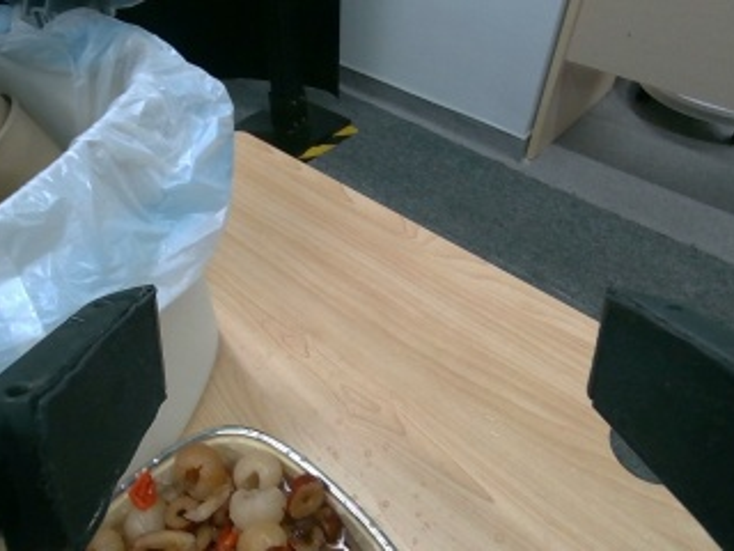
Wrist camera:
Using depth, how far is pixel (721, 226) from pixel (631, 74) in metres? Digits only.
0.48
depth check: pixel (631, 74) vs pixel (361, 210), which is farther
pixel (631, 74)
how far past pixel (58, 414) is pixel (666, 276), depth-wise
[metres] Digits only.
1.22
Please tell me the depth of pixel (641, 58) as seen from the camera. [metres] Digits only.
1.26
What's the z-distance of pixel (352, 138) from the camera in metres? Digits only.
1.69
